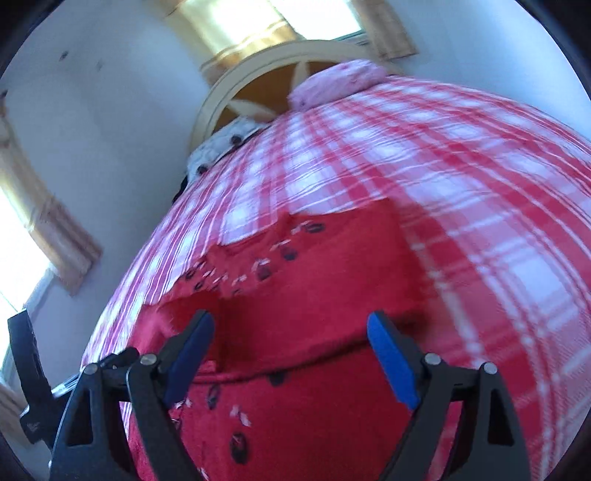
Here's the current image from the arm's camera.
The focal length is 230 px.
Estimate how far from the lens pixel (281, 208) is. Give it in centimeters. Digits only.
37.6

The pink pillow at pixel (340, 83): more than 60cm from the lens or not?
Yes.

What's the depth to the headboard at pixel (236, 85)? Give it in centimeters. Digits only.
132.3

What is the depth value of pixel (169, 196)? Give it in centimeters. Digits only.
196.1

